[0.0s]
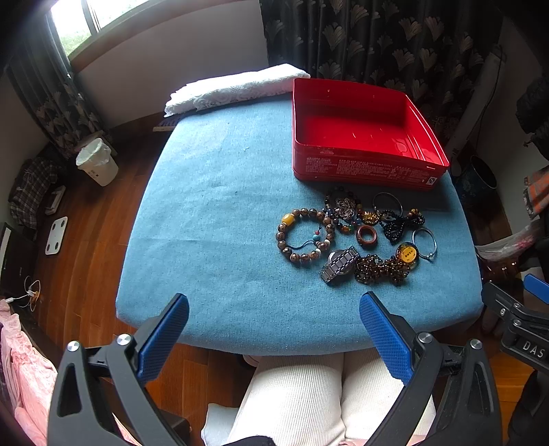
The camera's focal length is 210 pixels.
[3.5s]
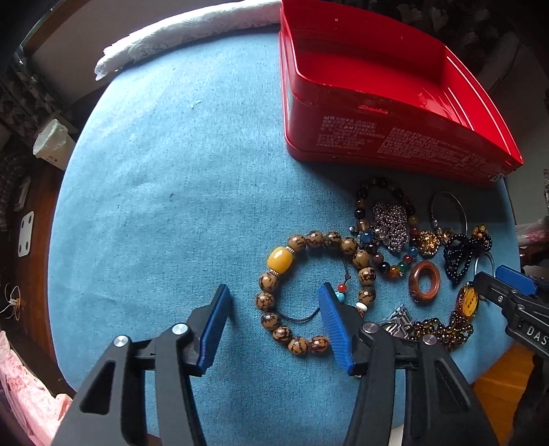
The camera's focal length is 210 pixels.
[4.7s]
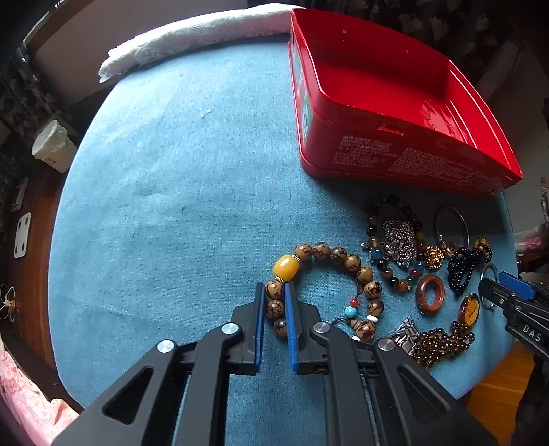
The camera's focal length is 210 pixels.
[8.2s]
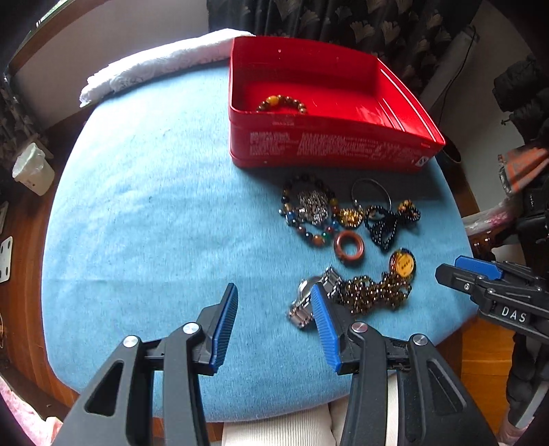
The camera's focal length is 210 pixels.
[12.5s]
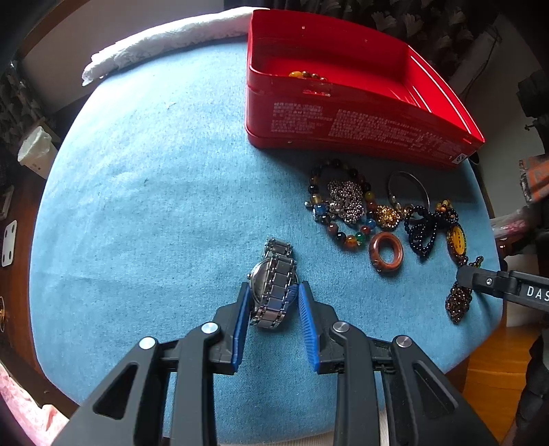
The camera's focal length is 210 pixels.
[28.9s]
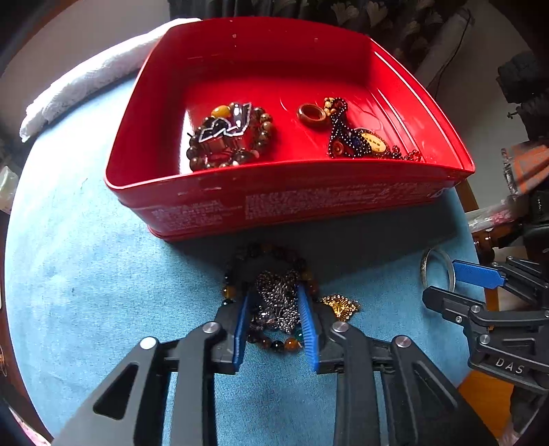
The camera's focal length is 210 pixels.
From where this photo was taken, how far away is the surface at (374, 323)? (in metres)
Close to 0.127m.
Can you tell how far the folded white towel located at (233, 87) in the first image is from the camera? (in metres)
I'd say 0.387m.
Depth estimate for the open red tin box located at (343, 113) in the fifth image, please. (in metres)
0.122m from the camera.
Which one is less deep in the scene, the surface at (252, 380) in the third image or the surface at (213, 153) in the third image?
The surface at (252, 380) in the third image.
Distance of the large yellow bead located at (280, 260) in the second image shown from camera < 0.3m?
Yes
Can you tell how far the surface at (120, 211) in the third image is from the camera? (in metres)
I'd say 0.136m.
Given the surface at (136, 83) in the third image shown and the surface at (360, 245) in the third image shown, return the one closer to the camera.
I'd say the surface at (360, 245) in the third image shown.
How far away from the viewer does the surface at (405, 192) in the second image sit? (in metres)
I'd estimate 0.140m.
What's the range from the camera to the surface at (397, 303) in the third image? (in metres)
The depth is 0.124m.
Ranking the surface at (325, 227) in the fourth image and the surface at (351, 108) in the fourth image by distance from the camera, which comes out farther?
The more distant is the surface at (351, 108) in the fourth image.
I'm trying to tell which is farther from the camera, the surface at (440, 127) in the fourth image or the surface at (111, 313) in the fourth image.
I think the surface at (440, 127) in the fourth image.
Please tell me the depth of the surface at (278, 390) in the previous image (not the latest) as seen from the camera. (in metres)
About 0.107m.
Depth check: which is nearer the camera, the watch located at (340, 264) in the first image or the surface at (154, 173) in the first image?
That would be the watch located at (340, 264) in the first image.
